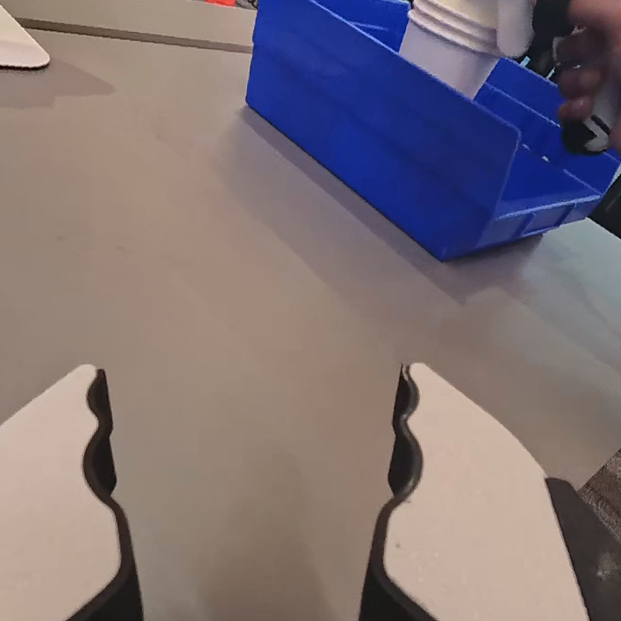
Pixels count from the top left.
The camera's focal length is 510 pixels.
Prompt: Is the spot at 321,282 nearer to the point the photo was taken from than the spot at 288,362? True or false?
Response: False.

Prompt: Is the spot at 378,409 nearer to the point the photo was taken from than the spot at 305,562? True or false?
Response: False.

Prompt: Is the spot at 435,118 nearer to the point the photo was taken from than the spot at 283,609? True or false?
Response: False.

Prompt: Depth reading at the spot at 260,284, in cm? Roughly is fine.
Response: 32cm or so.

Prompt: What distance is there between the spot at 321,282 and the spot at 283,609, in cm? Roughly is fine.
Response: Straight line: 21cm.

